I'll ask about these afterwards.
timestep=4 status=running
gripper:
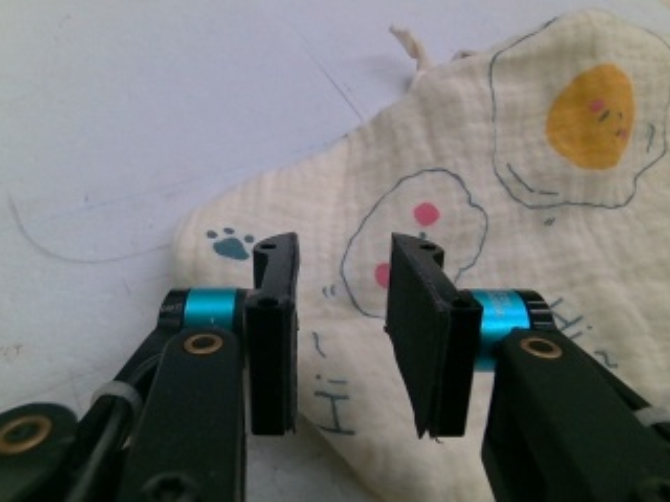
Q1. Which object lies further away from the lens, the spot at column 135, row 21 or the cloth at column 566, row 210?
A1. The spot at column 135, row 21 is deeper.

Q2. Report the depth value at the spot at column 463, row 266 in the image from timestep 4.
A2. Its depth is about 14.7 centimetres.

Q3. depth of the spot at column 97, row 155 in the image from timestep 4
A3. Around 16.2 centimetres.

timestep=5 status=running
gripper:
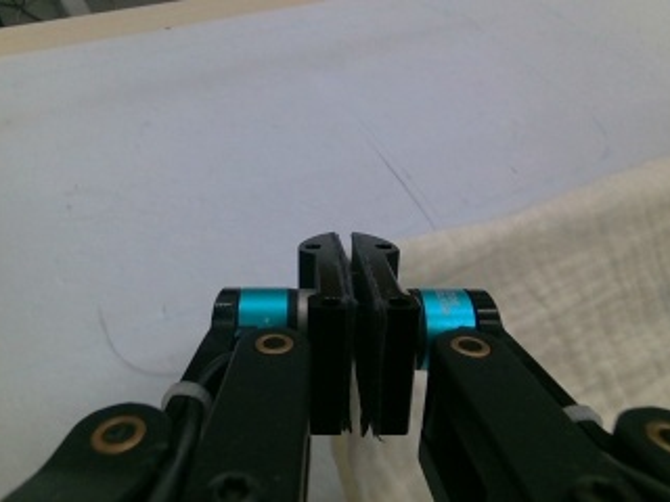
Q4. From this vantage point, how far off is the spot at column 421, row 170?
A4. That's 23.2 centimetres.

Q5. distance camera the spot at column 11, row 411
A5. Close to 14.0 centimetres.

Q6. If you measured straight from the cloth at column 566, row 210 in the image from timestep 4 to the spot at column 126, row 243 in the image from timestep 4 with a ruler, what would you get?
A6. approx 14.8 centimetres

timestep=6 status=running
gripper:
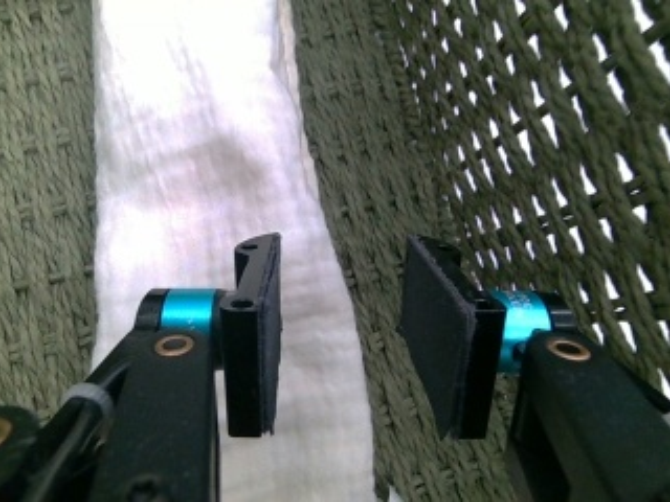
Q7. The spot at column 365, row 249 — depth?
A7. Around 16.9 centimetres.

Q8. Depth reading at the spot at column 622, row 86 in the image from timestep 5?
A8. 30.2 centimetres from the camera.

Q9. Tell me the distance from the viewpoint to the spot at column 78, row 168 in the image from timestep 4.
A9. Looks like 15.7 centimetres.

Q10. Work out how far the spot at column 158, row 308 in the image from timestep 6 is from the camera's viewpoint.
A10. Roughly 7.7 centimetres.

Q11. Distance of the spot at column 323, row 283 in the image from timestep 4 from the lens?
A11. The depth is 13.6 centimetres.

